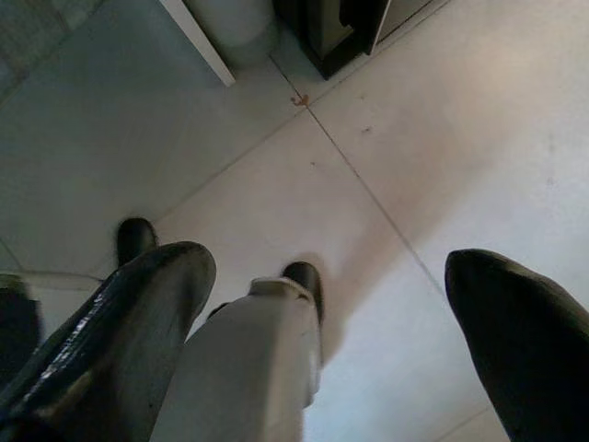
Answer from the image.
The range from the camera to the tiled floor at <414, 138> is 0.607 metres.
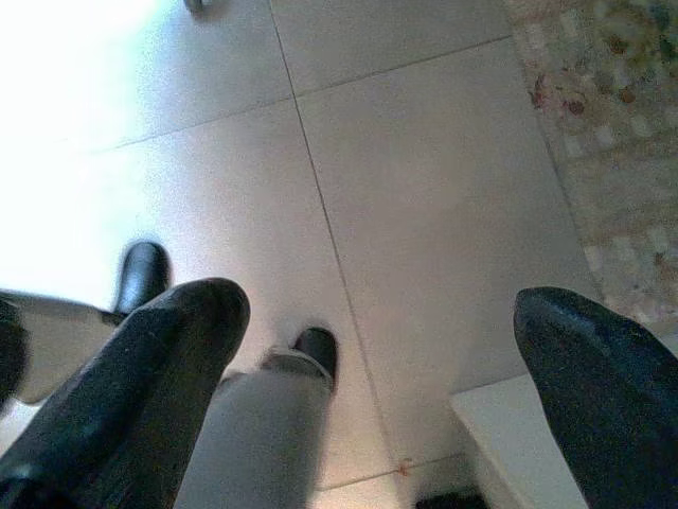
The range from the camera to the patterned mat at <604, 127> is 0.626 metres.
